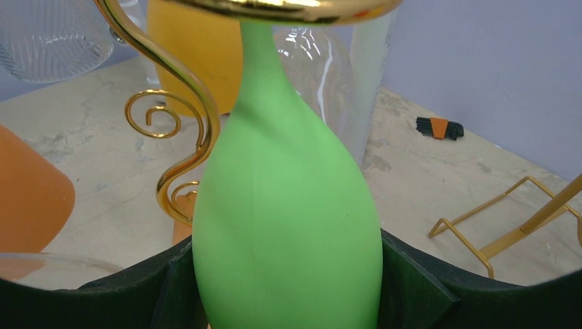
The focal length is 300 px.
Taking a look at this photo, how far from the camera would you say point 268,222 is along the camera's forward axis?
0.08 m

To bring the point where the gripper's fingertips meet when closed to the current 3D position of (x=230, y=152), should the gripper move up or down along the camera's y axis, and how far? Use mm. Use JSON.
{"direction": "up", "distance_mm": 31}

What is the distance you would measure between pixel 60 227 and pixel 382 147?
425 mm

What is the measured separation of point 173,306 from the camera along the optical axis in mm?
80

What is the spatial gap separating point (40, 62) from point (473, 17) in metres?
0.51

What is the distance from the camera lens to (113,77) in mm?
613

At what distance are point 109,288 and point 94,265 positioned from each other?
0.36 metres

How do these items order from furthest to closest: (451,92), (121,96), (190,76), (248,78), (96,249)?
(121,96) > (451,92) > (96,249) > (190,76) > (248,78)

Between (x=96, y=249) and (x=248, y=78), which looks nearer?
(x=248, y=78)

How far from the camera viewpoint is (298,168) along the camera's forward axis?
3.16 inches

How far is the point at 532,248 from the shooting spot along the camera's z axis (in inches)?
14.50

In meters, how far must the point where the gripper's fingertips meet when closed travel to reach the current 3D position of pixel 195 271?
0.06

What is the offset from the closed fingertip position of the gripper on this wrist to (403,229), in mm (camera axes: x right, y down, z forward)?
(141, 53, 236)

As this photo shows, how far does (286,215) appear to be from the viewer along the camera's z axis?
0.08m

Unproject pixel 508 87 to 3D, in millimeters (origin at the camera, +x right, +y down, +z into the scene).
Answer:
(319, -122, 444)

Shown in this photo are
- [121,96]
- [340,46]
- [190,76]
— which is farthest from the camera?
[121,96]

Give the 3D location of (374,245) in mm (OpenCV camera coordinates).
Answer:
(25, 24, 94)

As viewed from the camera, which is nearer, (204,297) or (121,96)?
(204,297)

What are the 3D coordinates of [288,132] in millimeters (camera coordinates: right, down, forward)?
(-2, -10, 81)

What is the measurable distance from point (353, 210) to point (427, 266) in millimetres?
26

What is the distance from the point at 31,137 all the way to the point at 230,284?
59.3 cm

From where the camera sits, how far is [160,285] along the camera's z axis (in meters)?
0.07

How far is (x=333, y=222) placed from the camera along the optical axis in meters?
0.08

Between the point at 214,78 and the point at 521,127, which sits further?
the point at 521,127

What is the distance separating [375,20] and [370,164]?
30.7 cm

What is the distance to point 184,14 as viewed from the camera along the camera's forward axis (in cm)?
20.2

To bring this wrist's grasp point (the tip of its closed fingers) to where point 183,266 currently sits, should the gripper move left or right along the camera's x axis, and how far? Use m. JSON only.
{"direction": "left", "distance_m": 0.032}
